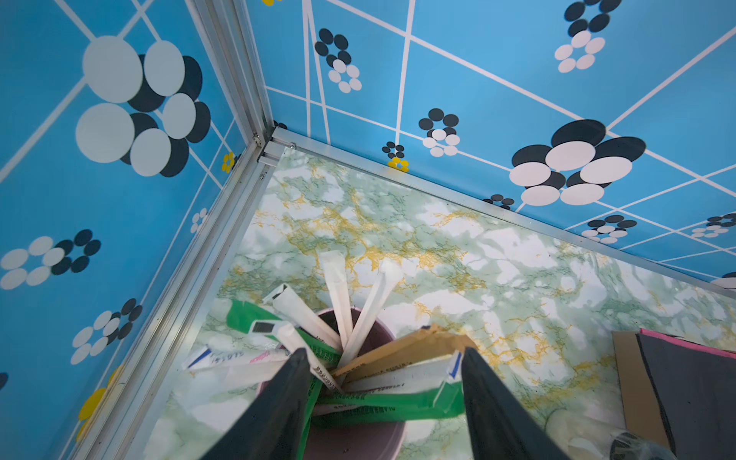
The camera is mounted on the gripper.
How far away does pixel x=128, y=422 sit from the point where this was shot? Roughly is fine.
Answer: About 27 cm.
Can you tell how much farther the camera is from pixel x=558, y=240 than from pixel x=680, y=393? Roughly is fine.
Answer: Looks like 13 cm.
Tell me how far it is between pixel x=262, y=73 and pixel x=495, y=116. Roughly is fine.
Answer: Roughly 32 cm in a straight line.
